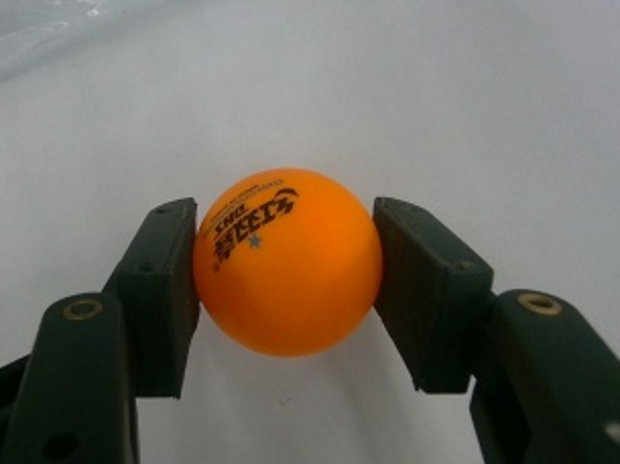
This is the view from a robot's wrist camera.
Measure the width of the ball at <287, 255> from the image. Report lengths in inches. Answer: 1.6 in
